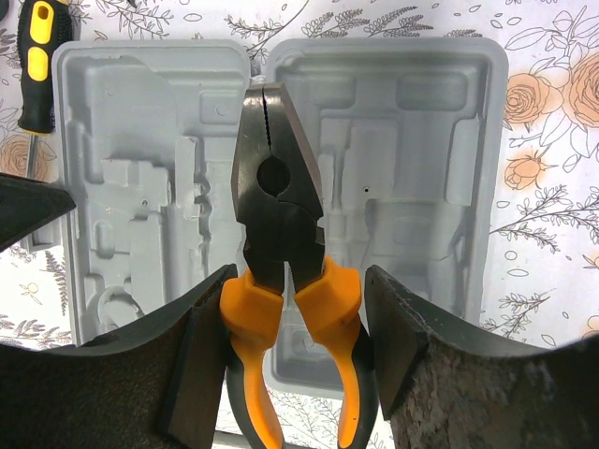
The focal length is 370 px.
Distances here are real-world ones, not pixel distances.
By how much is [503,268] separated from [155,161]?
0.217m

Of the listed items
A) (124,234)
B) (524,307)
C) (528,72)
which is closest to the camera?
(528,72)

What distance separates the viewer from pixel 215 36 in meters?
0.216

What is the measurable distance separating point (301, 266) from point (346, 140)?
12.2 cm

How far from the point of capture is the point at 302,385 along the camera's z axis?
0.224m

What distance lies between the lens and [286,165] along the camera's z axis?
0.305 ft

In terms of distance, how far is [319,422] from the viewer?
0.815ft

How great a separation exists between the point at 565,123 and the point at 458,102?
5.8 centimetres

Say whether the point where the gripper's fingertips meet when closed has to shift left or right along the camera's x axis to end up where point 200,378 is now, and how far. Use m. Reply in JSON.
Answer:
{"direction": "left", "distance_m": 0.027}

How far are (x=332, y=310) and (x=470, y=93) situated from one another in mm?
158

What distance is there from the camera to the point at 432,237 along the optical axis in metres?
0.216

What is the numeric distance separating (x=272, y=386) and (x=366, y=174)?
0.149 metres

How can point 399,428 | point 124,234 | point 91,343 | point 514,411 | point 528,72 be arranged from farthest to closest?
point 124,234 → point 528,72 → point 399,428 → point 91,343 → point 514,411

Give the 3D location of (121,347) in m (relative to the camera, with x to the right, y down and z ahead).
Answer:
(-0.033, 0.022, 0.067)

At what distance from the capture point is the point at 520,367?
0.045m

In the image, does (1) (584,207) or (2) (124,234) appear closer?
(1) (584,207)

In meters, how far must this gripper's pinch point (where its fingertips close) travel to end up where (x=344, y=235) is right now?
0.080

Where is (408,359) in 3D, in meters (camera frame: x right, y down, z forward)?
(0.026, 0.032, 0.089)

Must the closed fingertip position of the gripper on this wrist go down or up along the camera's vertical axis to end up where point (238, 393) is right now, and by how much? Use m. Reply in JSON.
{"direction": "down", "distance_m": 0.037}

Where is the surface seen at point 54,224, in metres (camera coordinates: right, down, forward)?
(-0.168, -0.003, 0.245)

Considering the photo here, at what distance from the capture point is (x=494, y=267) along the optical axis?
0.213 metres

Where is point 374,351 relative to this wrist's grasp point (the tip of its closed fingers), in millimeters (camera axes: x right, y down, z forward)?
(25, 22, -27)

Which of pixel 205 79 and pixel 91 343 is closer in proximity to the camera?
pixel 91 343

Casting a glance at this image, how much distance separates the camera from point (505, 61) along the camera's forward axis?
0.638 feet

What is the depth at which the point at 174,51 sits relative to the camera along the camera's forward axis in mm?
215

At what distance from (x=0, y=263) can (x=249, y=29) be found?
9.68 inches

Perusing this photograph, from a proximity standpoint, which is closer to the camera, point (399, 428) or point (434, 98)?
point (399, 428)
